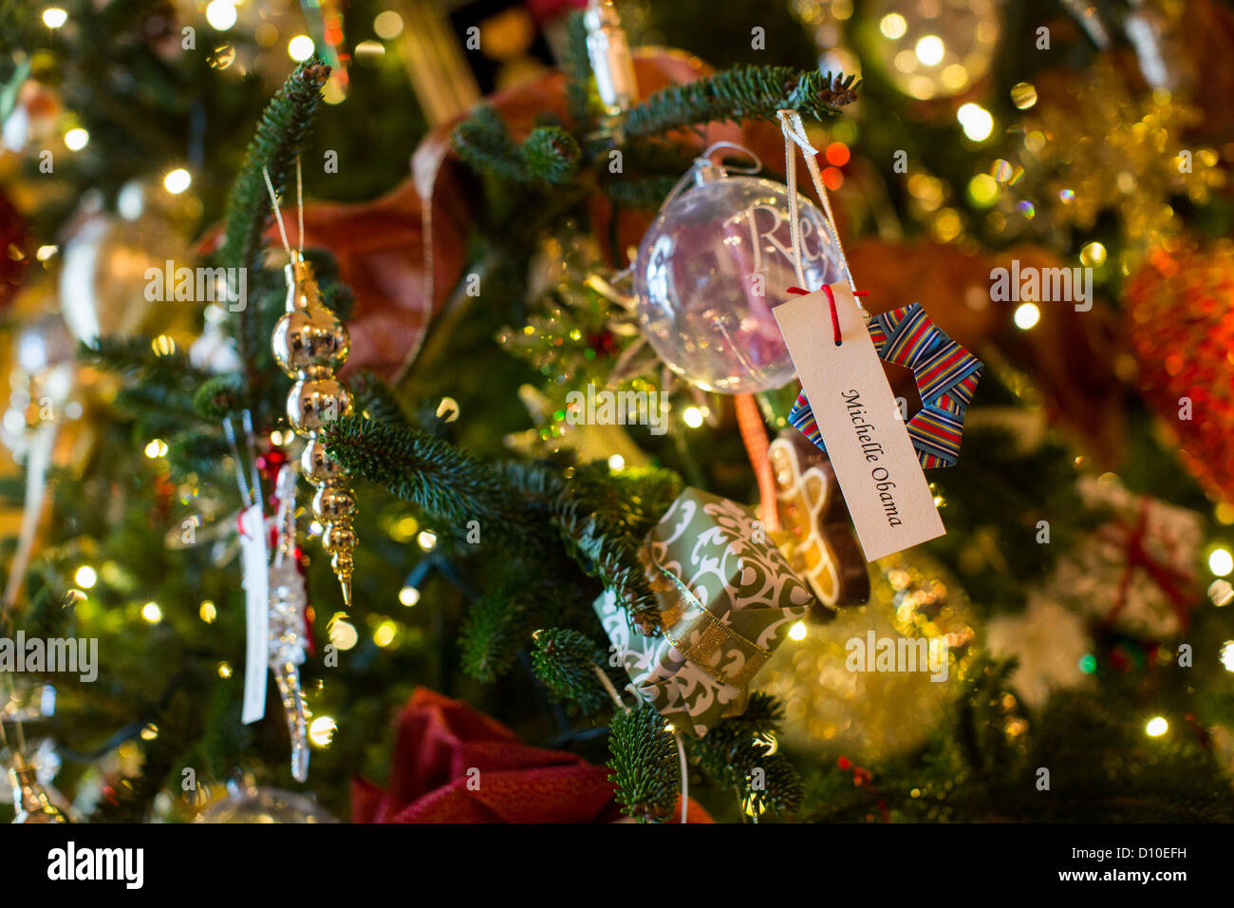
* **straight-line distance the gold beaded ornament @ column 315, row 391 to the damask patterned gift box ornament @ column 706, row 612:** 0.16 m
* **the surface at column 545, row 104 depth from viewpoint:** 0.60 m
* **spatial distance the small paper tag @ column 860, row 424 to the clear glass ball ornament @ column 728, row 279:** 0.08 m
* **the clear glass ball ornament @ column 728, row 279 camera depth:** 0.49 m
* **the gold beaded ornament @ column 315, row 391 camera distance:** 0.47 m
